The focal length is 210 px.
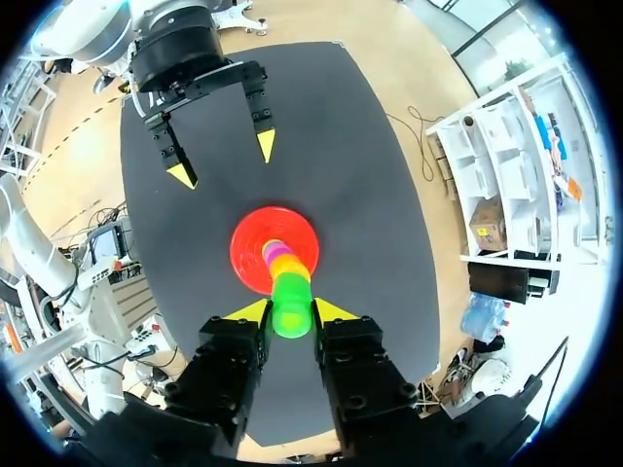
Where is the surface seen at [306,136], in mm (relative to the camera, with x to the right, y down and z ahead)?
(15, -198, 419)

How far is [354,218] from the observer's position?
1.424 feet

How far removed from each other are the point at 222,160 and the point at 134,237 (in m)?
0.266

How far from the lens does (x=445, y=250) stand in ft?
4.306

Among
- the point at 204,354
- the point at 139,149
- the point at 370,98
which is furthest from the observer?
the point at 370,98

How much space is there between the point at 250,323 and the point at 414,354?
63.8 centimetres

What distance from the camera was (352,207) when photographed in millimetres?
434

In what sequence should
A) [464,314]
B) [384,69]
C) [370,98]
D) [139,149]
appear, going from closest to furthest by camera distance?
[139,149], [370,98], [384,69], [464,314]

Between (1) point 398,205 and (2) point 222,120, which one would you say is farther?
(1) point 398,205

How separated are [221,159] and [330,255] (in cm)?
30.3

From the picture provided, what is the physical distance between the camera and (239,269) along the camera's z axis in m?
0.369

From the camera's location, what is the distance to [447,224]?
4.318 feet

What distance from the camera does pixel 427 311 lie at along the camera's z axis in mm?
474

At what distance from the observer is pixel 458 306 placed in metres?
1.349

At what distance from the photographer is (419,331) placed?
46.9 centimetres

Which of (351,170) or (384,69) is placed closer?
(351,170)

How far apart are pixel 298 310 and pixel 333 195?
0.349 metres

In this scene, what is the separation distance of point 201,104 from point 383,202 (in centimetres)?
48.7

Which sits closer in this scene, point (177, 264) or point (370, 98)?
point (177, 264)

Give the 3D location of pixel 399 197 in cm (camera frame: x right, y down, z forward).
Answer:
(24.4, -7.4, 45.6)

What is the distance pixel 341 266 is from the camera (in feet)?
1.401

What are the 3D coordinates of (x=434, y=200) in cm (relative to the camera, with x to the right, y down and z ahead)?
(101.5, -19.9, 129.6)

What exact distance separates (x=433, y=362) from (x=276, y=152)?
2.694 feet
